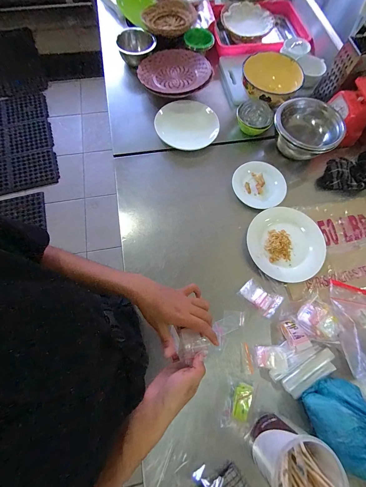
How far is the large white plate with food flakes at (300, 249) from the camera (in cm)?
58.8
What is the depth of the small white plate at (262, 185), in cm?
64.7
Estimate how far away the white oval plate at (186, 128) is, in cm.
69.9
